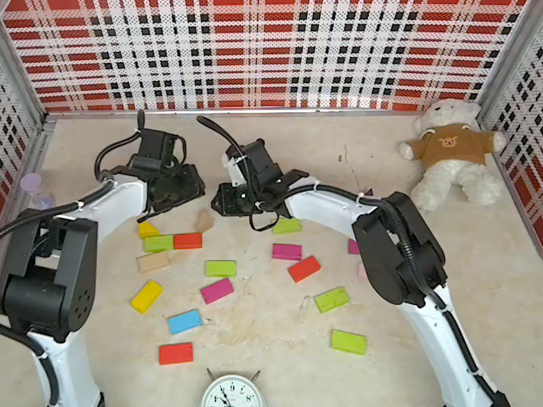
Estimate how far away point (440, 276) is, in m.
0.628
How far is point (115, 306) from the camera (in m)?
0.911
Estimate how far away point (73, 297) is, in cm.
50.9
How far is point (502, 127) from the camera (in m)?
1.196
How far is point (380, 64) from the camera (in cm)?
119.0
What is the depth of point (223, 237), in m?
1.007
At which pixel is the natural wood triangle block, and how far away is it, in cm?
(204, 220), 102.8 cm
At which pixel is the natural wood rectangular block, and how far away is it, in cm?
(145, 262), 95.9 cm
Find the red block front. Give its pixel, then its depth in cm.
(182, 353), 84.8 cm
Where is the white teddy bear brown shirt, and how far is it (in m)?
(450, 148), 1.058 m
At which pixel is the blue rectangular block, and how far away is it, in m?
(182, 321), 0.887 m
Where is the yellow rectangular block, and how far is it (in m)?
(146, 295), 0.914 m
